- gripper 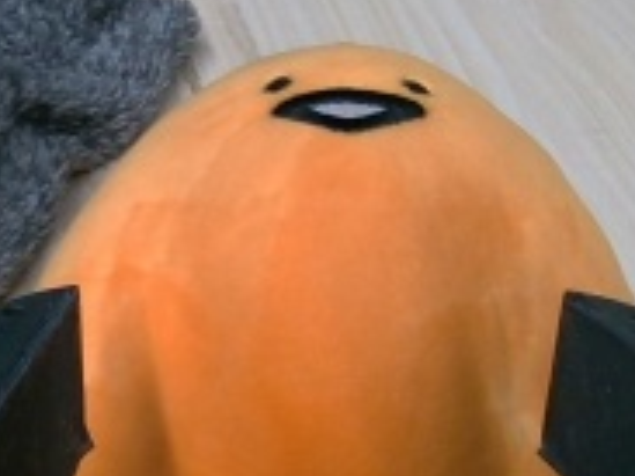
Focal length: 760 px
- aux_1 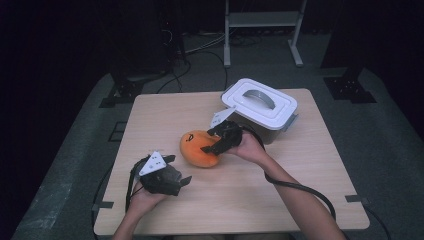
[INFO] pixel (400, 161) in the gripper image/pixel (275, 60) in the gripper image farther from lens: pixel (275, 60) in the gripper image
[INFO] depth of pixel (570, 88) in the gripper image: 29.7cm
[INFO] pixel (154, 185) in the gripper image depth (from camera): 11.8cm
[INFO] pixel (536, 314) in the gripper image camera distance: 10.3cm
